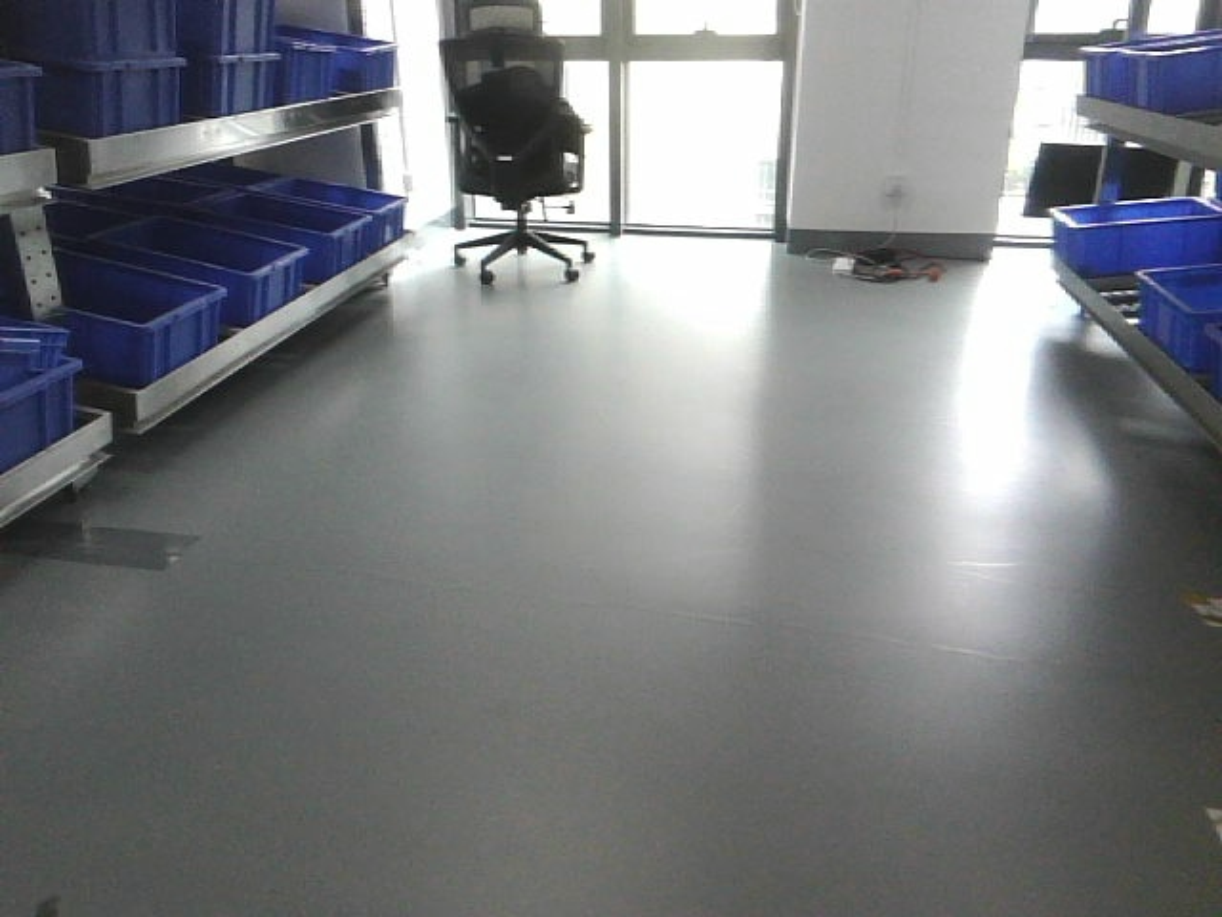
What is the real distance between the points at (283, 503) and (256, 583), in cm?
27.3
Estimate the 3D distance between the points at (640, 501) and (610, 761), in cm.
84.2
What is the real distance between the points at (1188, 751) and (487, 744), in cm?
102.7
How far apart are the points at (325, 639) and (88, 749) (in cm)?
38.9
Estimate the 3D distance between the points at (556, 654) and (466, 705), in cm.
18.4
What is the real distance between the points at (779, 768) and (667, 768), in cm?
16.2
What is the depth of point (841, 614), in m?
1.733
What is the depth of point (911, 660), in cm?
159.8
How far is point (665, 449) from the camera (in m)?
2.422
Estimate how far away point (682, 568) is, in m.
1.886
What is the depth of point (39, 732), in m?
1.457
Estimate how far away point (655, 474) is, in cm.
230.3
